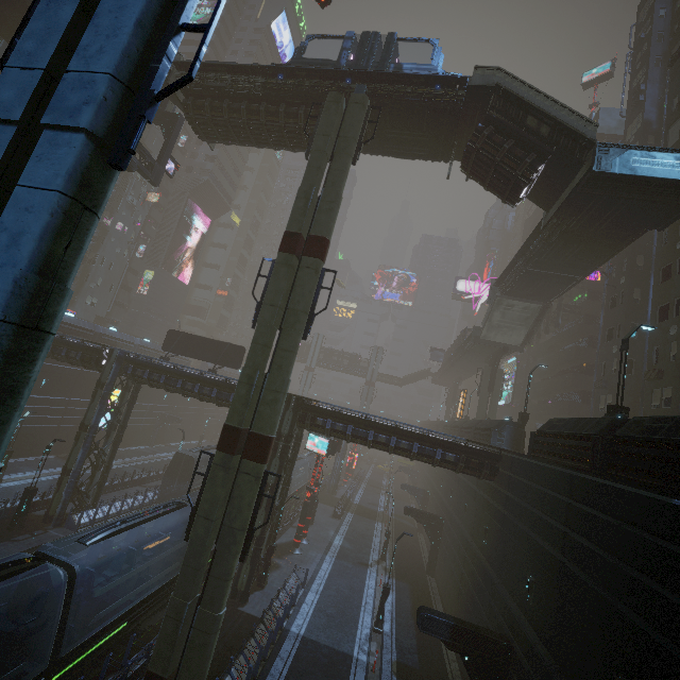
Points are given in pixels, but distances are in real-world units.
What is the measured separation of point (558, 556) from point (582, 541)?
1.65m

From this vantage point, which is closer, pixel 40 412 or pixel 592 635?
pixel 592 635

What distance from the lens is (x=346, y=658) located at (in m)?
17.3

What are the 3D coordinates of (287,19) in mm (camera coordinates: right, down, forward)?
(-10876, -66248, 70312)

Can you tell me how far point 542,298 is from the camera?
31156 mm

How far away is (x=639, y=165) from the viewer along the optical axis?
15.7 meters

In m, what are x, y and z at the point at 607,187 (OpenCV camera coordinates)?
(13.15, -7.50, 16.73)

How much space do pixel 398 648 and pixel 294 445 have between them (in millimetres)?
12722

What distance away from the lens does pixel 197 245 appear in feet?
236

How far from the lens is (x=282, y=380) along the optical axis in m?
14.2

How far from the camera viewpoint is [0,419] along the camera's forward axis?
13.6 feet

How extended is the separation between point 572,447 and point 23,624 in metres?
19.3

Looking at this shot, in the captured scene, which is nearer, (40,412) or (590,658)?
(590,658)

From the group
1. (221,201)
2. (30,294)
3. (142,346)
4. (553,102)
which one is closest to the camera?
(30,294)

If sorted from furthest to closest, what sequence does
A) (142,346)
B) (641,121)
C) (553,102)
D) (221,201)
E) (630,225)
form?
(221,201) > (142,346) > (641,121) > (630,225) > (553,102)

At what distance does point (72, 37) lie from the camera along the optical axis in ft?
16.9

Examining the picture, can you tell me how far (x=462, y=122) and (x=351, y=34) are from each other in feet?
27.4

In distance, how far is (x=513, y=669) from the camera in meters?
12.8

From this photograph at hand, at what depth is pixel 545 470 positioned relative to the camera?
1369cm

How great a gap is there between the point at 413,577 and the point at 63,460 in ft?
117

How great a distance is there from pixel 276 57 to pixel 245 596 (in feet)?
310

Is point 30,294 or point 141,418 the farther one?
point 141,418

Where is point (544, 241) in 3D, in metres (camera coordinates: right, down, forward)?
(14.01, -6.73, 23.30)
